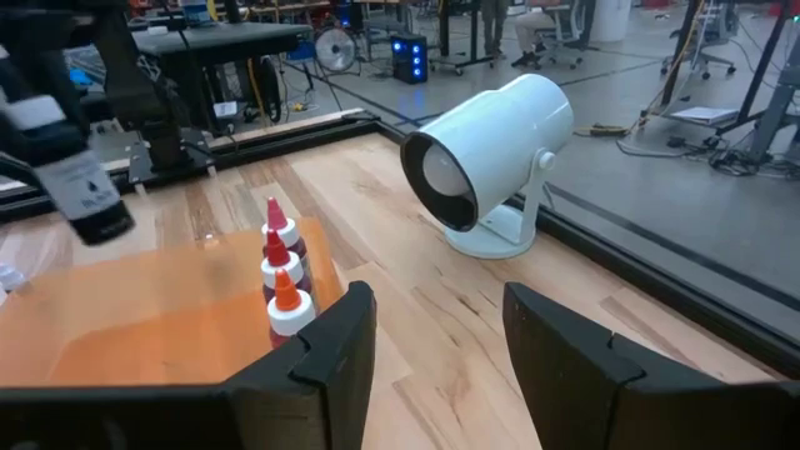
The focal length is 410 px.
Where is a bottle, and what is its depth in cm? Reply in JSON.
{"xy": [290, 306], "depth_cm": 24.4}
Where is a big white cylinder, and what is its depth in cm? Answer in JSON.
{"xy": [513, 120], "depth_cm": 36.9}
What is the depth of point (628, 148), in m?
2.83
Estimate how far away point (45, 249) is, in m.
0.51
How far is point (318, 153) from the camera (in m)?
0.73
